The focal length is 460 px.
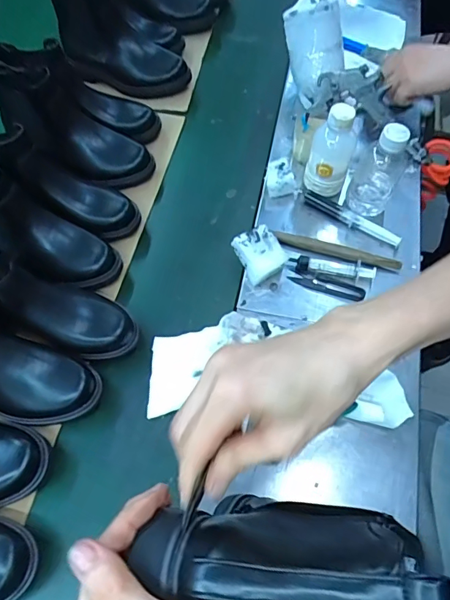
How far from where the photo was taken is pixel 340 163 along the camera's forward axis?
0.62 m

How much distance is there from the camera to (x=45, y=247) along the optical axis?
0.62 metres

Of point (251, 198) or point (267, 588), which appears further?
point (251, 198)

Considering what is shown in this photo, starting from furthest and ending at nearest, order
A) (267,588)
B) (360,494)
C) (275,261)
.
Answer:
(275,261) → (360,494) → (267,588)

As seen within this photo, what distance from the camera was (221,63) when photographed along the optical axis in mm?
870

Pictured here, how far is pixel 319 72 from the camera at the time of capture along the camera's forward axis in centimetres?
69.7

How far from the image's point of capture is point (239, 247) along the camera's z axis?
59.9 cm

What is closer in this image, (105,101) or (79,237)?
(79,237)

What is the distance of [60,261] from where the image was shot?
62.7 cm

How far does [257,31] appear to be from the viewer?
36.13 inches

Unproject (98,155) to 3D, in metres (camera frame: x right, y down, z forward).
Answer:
(-0.199, -0.227, 0.718)

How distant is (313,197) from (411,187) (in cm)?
17.1

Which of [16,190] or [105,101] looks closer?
[16,190]

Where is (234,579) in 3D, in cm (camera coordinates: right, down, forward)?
(0.5, 14.2, 23.3)

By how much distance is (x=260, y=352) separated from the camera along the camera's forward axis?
250mm

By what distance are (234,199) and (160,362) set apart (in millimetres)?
287

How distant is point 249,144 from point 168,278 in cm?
26.4

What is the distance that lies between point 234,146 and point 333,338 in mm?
581

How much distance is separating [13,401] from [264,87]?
64.5 cm

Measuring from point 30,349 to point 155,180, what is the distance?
13.92 inches

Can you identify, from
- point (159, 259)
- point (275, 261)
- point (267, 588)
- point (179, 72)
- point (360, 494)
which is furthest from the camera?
point (179, 72)

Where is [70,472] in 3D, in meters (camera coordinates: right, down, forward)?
(-0.184, 0.205, 0.542)

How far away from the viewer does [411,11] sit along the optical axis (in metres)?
0.94
